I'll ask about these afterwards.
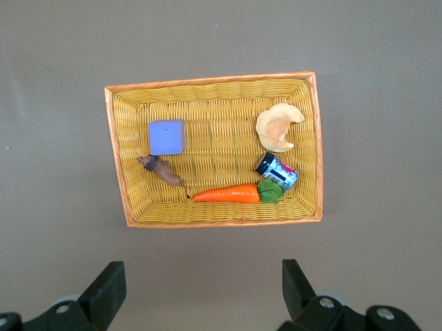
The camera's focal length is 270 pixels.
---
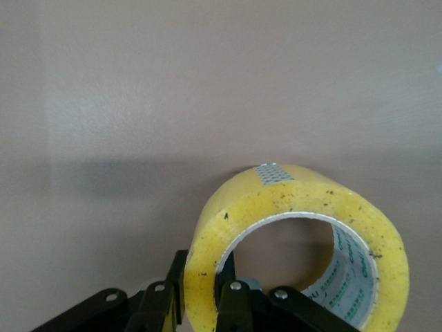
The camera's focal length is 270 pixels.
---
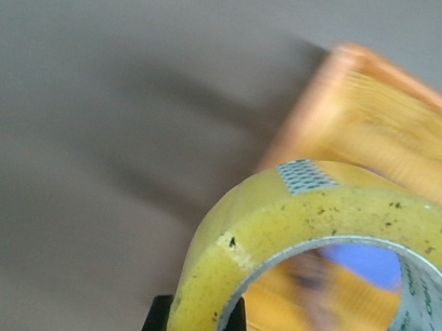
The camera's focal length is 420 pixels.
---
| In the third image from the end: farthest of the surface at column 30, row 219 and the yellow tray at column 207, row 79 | The surface at column 30, row 219 |
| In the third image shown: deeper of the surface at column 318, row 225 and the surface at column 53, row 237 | The surface at column 53, row 237 |
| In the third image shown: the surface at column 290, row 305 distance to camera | 37 centimetres |
